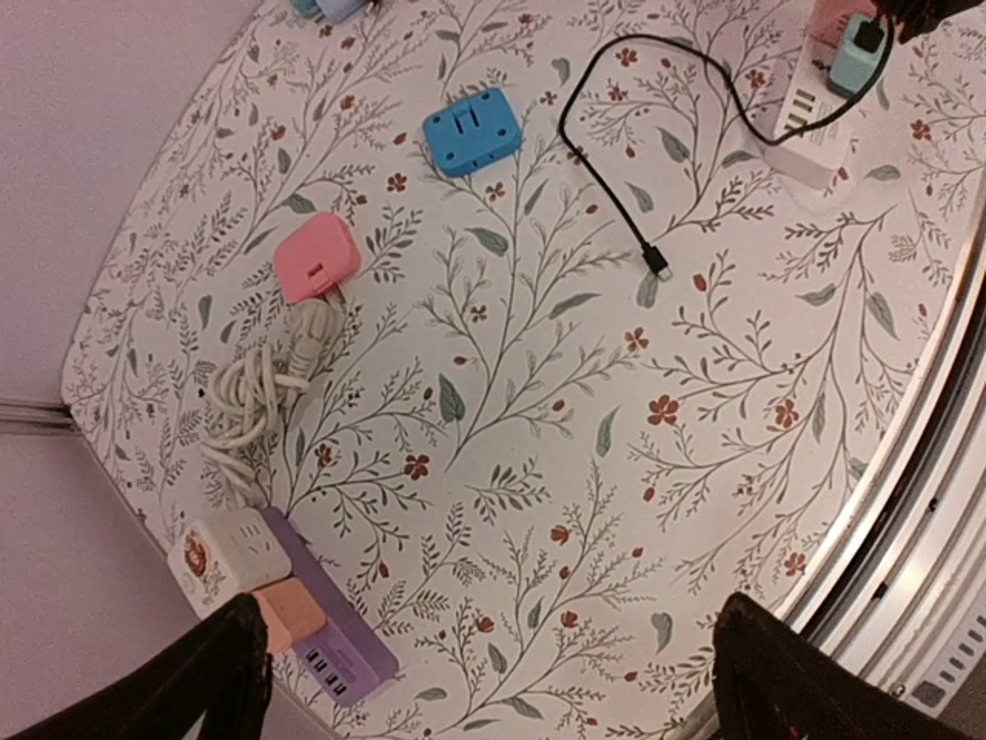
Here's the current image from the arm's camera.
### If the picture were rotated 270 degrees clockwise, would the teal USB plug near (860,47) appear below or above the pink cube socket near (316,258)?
above

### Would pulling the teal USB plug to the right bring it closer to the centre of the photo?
no

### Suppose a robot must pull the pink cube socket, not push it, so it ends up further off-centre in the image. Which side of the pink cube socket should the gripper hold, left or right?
left

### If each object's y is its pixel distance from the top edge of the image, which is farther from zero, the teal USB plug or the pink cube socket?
the pink cube socket

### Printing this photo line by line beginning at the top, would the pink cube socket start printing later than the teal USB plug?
yes

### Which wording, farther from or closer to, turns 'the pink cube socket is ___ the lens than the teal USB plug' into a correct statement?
farther from

